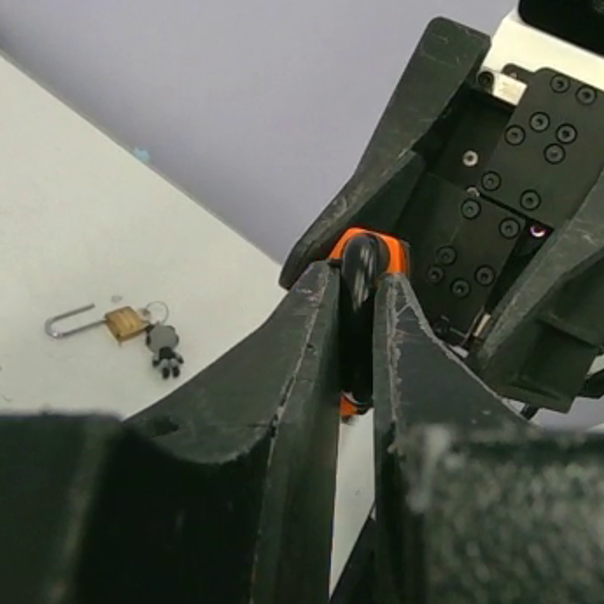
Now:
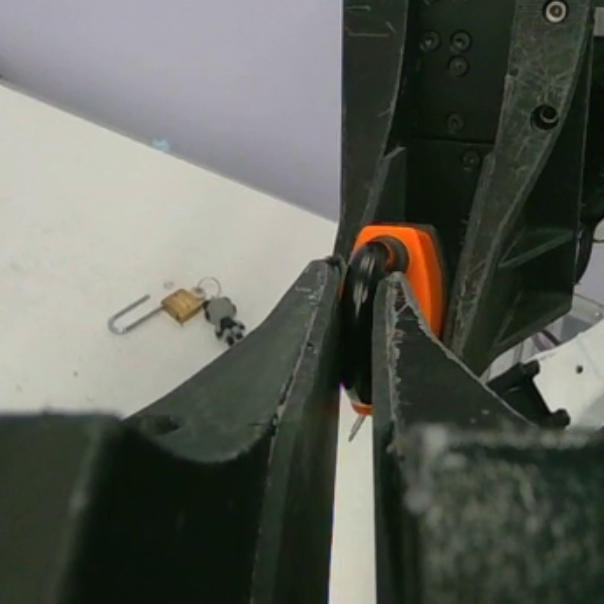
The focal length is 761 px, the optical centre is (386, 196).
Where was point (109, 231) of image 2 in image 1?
[69, 229]
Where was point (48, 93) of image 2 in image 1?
[40, 73]
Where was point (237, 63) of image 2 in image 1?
[241, 96]
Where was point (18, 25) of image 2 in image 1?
out of view
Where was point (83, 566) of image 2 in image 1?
on the gripper
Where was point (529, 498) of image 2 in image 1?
on the gripper
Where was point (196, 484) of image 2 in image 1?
on the gripper
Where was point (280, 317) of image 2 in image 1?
on the gripper
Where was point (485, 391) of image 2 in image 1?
on the gripper
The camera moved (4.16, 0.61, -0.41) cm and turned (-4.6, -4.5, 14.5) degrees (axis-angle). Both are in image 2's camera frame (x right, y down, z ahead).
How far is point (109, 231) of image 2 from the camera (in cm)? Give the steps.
Match in image 1: (69, 229)
Lens distortion: small
With the camera's turn undone = (69, 229) rotated by (4.6, 4.5, -14.5) degrees = (148, 237)
Parallax in x = 148 - 109 = 39 px
Pixels from centre = 148 - 386 = -238 px
Depth = (focal length * move right - pixels from centre * move ahead) / parallax = (761 * 4.16 - (-238) * (-0.41)) / 39 = (3165.76 - 97.58) / 39 = 3068.18 / 39 = 78.7 cm
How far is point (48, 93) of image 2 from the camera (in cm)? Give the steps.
Match in image 1: (40, 73)
Lens distortion: small
With the camera's turn undone = (40, 73) rotated by (4.6, 4.5, -14.5) degrees = (79, 97)
Parallax in x = 79 - 48 = 31 px
Pixels from centre = 79 - 386 = -307 px
Depth = (focal length * move right - pixels from centre * move ahead) / parallax = (761 * 4.16 - (-307) * (-0.41)) / 31 = (3165.76 - 125.87) / 31 = 3039.89 / 31 = 98.1 cm
